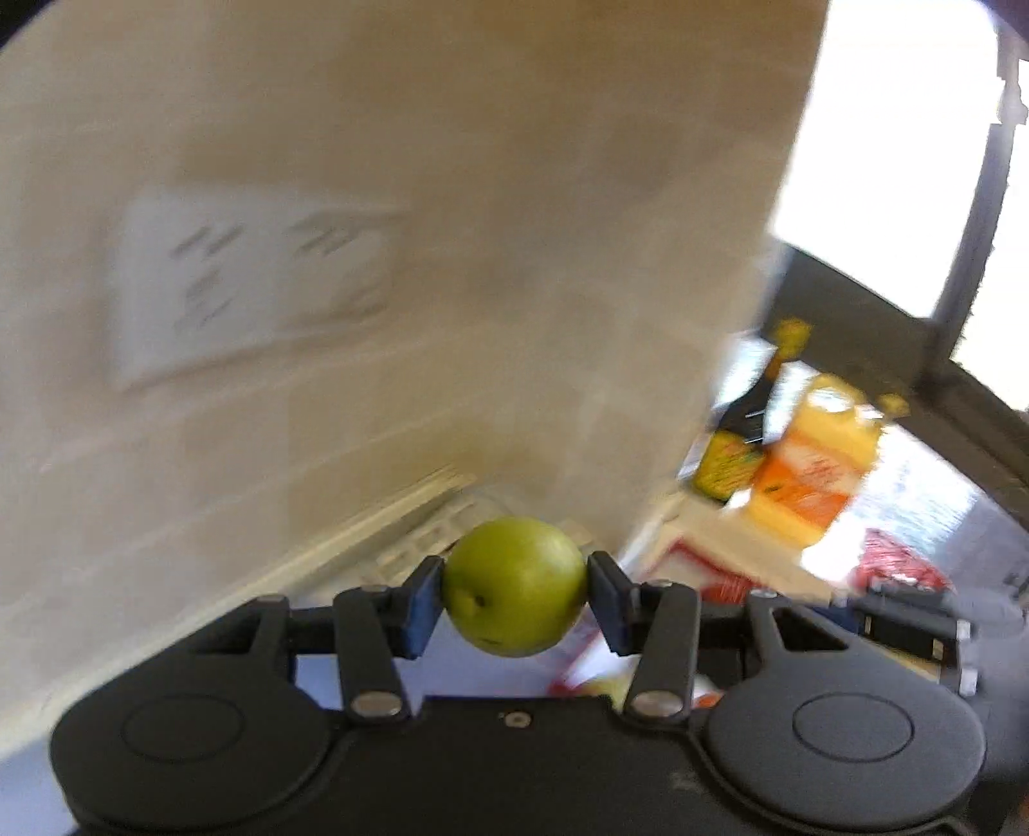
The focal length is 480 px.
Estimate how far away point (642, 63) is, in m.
0.268
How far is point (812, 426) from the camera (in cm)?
52.0
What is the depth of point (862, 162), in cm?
43.3
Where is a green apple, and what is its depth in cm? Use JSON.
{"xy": [516, 573], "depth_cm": 12.5}
